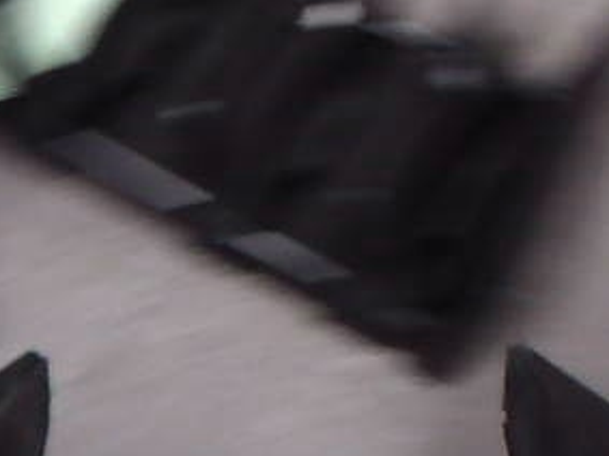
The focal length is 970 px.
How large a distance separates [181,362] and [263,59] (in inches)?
4.82

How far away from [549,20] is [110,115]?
184 millimetres

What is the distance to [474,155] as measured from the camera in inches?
13.77

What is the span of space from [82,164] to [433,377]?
0.139 m

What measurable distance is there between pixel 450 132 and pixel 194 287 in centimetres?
10.4

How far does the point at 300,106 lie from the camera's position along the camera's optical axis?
0.338 meters

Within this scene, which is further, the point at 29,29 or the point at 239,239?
the point at 29,29

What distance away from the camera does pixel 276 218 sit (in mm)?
327

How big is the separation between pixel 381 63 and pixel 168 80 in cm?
8.1

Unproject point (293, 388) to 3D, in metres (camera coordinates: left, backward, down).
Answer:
(0.004, -0.325, 0.053)

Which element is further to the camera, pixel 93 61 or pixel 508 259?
pixel 93 61

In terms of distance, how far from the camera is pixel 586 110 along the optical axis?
0.978 feet

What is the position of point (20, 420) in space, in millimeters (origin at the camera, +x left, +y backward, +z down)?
(32, -110, 21)

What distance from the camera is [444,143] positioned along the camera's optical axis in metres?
0.337

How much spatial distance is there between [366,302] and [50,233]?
0.373 ft

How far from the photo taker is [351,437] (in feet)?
1.053

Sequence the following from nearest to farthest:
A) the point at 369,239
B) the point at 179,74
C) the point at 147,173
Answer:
the point at 369,239
the point at 147,173
the point at 179,74

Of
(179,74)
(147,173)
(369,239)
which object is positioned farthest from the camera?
(179,74)

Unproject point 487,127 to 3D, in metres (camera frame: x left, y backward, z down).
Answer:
(-0.066, -0.351, -0.036)

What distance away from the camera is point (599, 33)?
398 mm

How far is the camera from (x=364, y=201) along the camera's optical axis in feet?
1.084

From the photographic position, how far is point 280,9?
0.380 m
